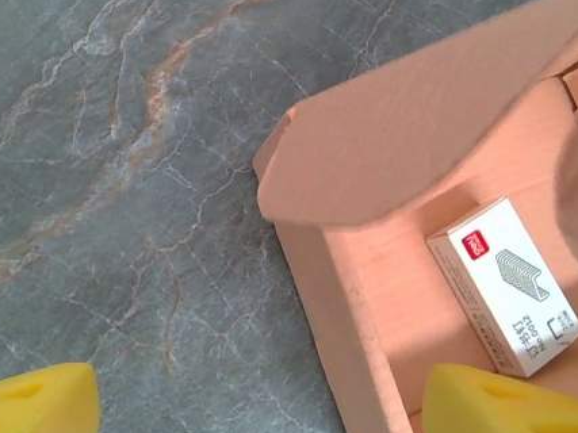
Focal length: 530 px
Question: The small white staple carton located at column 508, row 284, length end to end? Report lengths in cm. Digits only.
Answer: 5.6

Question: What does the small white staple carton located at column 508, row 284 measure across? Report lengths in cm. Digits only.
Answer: 3.3

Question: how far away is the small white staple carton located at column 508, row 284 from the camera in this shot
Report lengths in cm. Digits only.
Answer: 18.2

